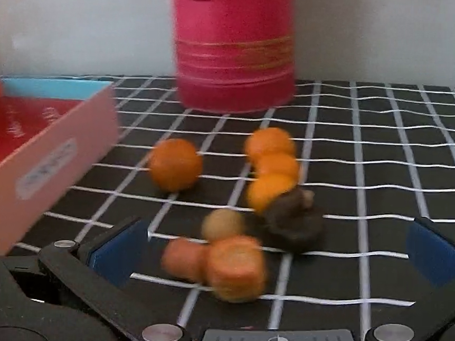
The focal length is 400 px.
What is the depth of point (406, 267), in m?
0.21
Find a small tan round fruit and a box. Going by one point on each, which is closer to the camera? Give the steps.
Small tan round fruit: pixel (224, 223), depth ≈ 21.9 cm
Box: pixel (63, 121), depth ≈ 26.6 cm
Comparison: 21.9 < 26.6
Answer: small tan round fruit
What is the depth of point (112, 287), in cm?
6.9
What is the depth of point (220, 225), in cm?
21.8
